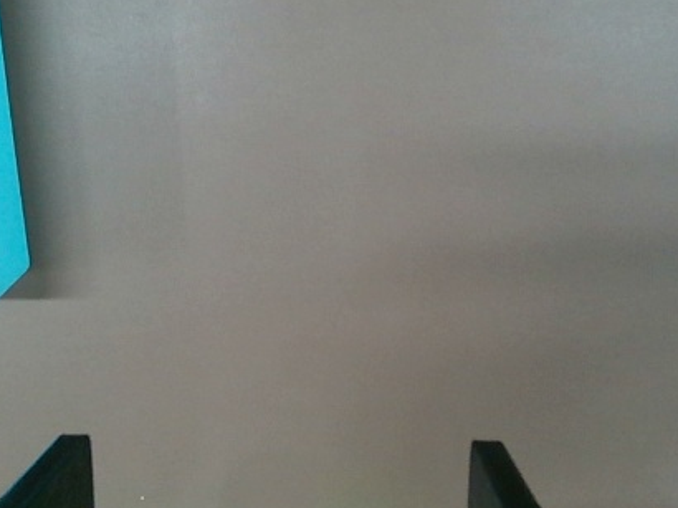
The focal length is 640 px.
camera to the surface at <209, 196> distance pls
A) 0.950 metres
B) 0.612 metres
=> B
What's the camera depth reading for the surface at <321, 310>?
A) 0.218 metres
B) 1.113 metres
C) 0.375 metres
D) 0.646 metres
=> D
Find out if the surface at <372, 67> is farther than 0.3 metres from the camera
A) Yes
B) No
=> A
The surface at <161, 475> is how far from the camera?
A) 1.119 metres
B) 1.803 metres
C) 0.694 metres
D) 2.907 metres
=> C
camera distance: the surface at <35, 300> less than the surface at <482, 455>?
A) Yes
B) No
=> B
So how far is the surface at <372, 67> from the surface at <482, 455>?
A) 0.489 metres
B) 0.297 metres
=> A
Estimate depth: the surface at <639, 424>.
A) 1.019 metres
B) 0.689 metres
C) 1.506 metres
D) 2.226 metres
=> B
